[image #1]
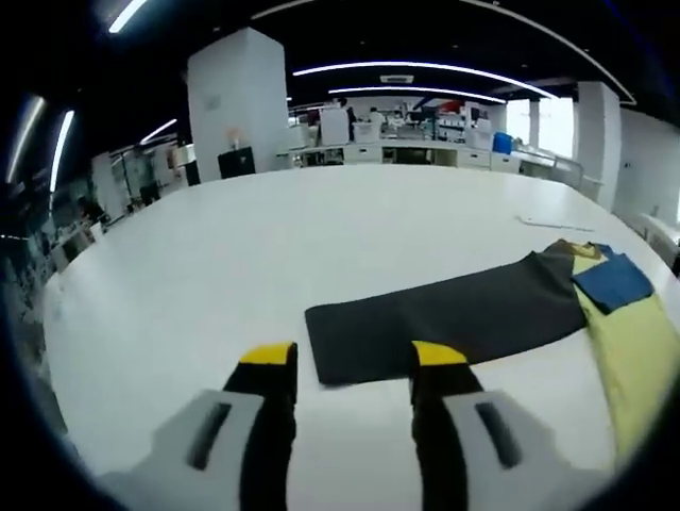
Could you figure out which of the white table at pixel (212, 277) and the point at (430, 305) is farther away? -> white table at pixel (212, 277)
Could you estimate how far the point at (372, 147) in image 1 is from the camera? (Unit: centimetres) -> 210.2
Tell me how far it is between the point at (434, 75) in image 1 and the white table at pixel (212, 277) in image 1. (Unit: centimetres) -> 689.6
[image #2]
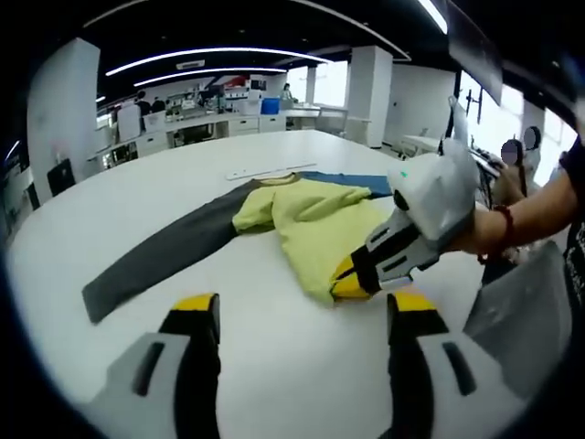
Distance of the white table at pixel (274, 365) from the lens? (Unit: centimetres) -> 14.6
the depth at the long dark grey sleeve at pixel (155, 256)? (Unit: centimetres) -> 24.1
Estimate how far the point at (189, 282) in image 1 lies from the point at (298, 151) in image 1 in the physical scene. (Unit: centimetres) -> 230.5
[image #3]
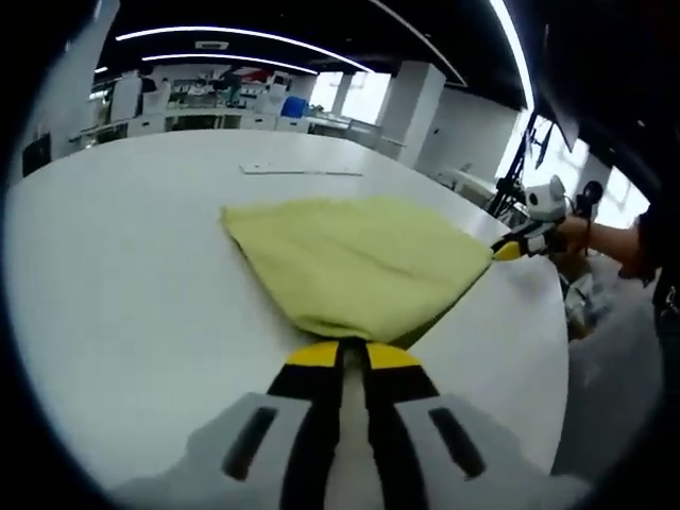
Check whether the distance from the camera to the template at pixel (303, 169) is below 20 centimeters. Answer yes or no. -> No.
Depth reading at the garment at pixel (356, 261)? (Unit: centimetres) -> 21.9
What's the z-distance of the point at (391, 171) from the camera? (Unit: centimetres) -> 71.4
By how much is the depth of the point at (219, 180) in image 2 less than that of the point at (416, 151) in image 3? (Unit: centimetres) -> 391.2
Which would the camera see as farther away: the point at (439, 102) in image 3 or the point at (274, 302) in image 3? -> point at (439, 102) in image 3
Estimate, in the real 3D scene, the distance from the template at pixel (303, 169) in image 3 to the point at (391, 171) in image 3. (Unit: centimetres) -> 36.8
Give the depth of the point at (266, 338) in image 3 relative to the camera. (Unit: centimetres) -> 13.1
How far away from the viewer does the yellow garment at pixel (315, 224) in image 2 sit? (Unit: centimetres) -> 33.9
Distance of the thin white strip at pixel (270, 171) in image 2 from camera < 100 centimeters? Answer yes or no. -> Yes.
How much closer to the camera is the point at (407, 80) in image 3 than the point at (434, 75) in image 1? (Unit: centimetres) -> 91.0
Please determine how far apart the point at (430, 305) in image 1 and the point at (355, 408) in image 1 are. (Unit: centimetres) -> 12.5
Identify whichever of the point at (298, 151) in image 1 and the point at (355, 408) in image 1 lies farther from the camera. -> point at (298, 151) in image 1
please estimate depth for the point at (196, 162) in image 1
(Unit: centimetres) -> 229.9
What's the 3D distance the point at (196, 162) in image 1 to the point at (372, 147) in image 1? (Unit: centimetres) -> 228.6
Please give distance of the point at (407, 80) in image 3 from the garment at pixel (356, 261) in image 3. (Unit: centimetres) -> 498.6
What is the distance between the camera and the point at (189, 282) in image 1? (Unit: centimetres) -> 26.8
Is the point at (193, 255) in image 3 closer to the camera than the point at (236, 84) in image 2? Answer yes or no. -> Yes.
